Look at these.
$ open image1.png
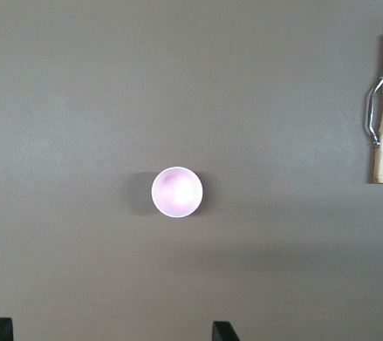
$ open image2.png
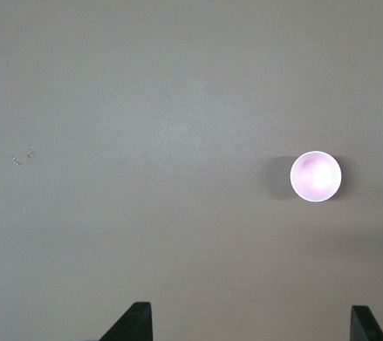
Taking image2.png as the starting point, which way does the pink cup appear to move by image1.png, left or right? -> left
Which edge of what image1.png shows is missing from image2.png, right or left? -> right
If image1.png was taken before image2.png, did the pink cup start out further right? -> no
